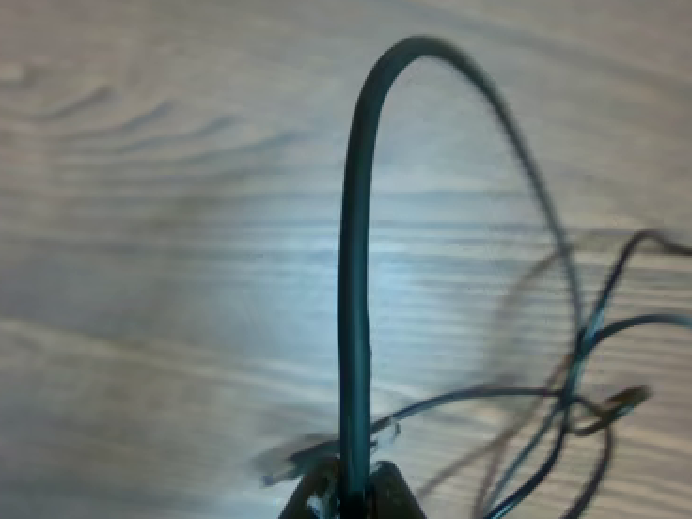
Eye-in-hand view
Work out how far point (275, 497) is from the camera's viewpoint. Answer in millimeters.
313 millimeters
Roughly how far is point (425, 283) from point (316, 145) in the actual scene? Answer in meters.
0.095 meters
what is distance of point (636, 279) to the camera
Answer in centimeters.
35.9 centimeters
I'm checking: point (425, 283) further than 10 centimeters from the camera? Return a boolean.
true
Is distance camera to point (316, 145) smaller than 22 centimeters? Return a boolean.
false
